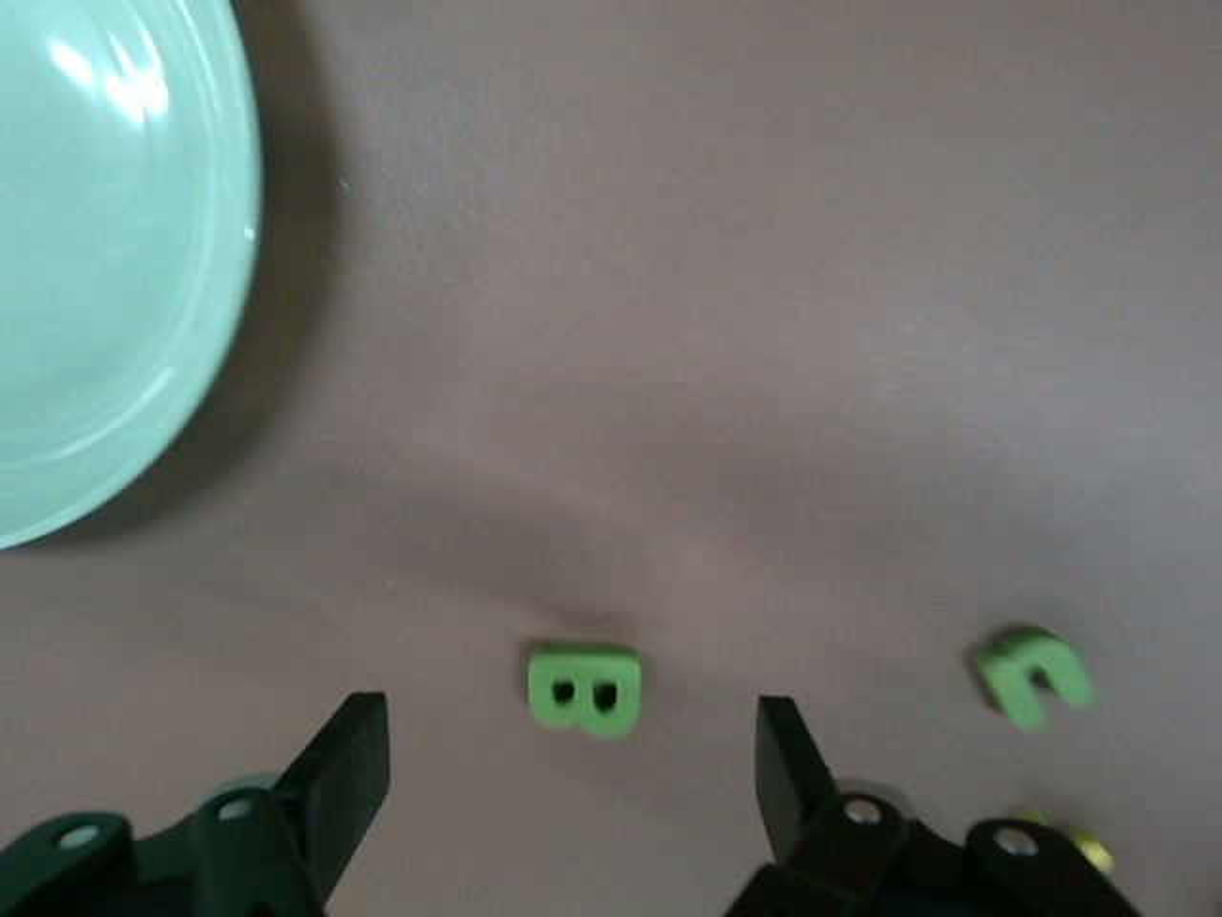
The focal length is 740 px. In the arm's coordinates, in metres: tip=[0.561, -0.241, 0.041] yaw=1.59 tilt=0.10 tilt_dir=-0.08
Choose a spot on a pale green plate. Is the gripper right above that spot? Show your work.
Pale green plate: pixel (128, 132)
Going straight down, the gripper lands at: (582, 657)
Offset right in the image ~ -0.106 m
Offset up in the image ~ 0.140 m
Image right, in the arm's axes = (cos(yaw), sin(yaw)) = (cos(1.59), sin(1.59)) = (-0.019, 1.000)
Image up, in the arm's axes = (-sin(yaw), cos(yaw)) = (-1.000, -0.019)
Move = offset right * image right + offset up * image up = -0.106 * (-0.019, 1.000) + 0.140 * (-1.000, -0.019) = (-0.138, -0.109) m
New position = tip + move = (0.561, -0.241) + (-0.138, -0.109) = (0.423, -0.350) m
Length of the move = sqrt((-0.138)**2 + (-0.109)**2) = 0.176 m
Lined up (within 0.02 m)? 0.176 >= 0.02, so no
